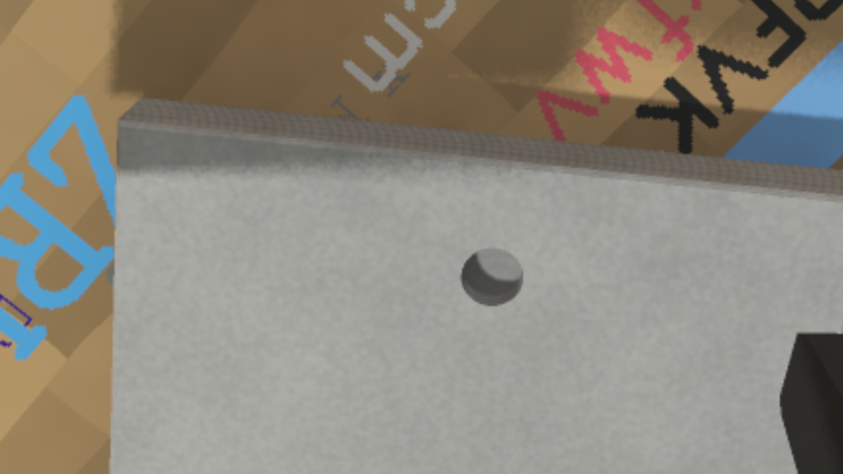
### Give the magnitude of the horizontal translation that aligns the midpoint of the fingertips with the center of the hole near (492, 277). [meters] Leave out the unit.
0.012

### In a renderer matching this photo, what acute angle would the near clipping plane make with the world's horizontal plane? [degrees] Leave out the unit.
19

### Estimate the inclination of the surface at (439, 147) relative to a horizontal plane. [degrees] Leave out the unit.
88

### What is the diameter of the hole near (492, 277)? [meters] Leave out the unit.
0.006

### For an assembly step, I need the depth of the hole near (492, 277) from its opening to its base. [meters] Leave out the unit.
0.003

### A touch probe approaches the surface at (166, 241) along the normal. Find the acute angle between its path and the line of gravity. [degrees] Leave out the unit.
0

